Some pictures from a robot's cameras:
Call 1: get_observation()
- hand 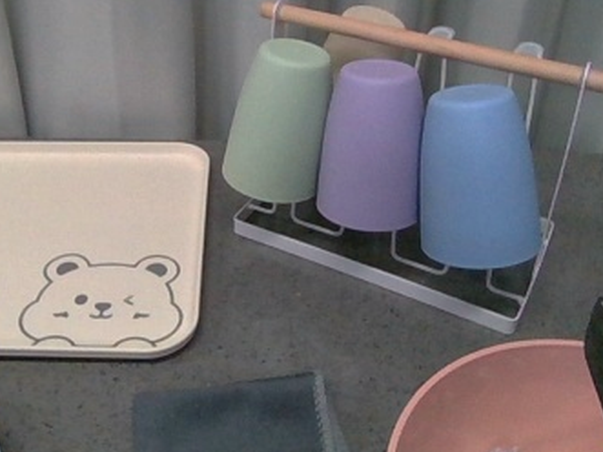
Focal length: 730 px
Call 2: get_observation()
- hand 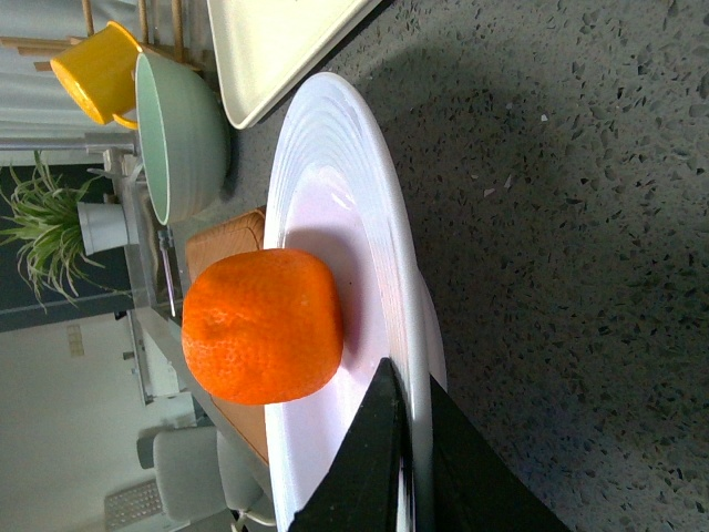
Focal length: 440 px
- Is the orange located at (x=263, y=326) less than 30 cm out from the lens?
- yes
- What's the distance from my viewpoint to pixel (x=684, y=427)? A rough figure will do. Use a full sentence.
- In this image, the depth of pixel (x=684, y=427) is roughly 10 cm.
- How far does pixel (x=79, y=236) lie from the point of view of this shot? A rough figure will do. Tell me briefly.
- The range from the camera to pixel (x=79, y=236) is 149 cm.
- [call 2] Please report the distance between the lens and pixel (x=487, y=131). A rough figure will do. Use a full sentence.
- The distance from the camera to pixel (x=487, y=131) comes out to 14 cm.
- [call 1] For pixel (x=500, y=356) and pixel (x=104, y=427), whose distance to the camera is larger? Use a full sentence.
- Out of pixel (x=500, y=356) and pixel (x=104, y=427), the one further from the camera is pixel (x=104, y=427).
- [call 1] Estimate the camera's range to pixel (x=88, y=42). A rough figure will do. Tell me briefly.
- The range from the camera to pixel (x=88, y=42) is 66 cm.
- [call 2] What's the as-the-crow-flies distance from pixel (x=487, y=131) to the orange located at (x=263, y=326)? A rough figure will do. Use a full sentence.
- The distance separating pixel (x=487, y=131) and the orange located at (x=263, y=326) is roughly 10 cm.
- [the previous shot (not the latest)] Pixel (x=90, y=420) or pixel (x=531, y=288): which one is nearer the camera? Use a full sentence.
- Between pixel (x=531, y=288) and pixel (x=90, y=420), the nearer to the camera turns out to be pixel (x=90, y=420).
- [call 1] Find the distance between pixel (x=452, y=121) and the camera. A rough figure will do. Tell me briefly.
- The z-distance from the camera to pixel (x=452, y=121) is 47 cm.
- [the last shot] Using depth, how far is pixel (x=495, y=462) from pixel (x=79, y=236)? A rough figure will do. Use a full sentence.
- Taking depth into account, pixel (x=495, y=462) and pixel (x=79, y=236) are 172 cm apart.
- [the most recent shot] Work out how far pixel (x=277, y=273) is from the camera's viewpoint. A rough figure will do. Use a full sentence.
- Seen from the camera, pixel (x=277, y=273) lies at a depth of 17 cm.
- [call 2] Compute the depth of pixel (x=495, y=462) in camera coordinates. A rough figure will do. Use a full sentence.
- The distance from the camera to pixel (x=495, y=462) comes out to 7 cm.
